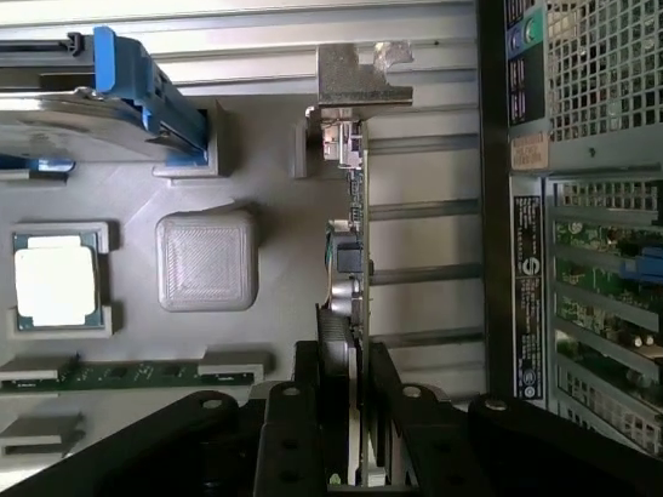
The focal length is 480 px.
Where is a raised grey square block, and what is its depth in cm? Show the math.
Pixel: (205, 261)
Edge pixels: (206, 210), (209, 311)
Apparent size = sqrt((209 - 206)^2 + (311 - 210)^2) = 101 px
True size: about 3.0 cm
Depth = focal length * true size / apparent size = 480 * 3.0 / 101 = 14.3 cm
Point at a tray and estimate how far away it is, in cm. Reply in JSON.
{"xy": [268, 195], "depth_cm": 27.9}
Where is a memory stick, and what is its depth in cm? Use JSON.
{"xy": [123, 373], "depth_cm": 26.3}
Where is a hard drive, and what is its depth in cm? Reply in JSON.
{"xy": [27, 115], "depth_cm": 13.7}
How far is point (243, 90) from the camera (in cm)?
28.3
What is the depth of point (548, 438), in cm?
8.7
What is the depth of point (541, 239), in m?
0.272
